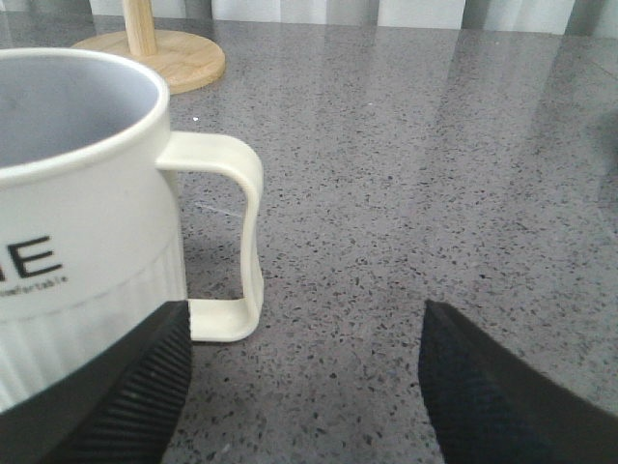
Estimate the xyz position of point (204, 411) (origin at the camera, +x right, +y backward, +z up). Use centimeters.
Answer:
(-3.7, -16.3, -6.5)

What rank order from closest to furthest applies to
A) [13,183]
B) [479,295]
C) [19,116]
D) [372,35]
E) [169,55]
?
[13,183]
[19,116]
[479,295]
[169,55]
[372,35]

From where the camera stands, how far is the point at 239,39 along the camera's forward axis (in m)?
0.48

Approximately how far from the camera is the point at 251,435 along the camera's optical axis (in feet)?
0.51

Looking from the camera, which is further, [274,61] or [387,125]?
[274,61]

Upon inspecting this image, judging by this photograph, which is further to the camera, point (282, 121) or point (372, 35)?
point (372, 35)

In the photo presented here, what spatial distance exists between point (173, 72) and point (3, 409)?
11.38 inches

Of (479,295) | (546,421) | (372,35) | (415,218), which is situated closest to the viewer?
(546,421)

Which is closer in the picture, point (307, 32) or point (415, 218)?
point (415, 218)

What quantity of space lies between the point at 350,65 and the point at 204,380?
13.31 inches

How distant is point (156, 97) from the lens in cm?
13.7

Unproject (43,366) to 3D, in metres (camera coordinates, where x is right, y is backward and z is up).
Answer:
(-0.075, -0.132, -0.040)

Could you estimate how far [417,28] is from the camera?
1.729ft

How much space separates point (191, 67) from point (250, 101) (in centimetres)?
6.2

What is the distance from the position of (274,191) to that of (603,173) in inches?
8.01

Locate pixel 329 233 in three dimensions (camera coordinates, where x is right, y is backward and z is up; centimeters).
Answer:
(0.9, -24.0, -0.6)

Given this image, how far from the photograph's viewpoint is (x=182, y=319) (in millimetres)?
106

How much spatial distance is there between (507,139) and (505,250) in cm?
12.3

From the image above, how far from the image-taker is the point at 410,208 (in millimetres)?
260

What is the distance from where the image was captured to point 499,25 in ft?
1.76

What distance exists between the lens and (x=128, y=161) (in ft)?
0.38

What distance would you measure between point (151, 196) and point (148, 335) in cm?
4.8

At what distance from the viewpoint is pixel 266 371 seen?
175 mm
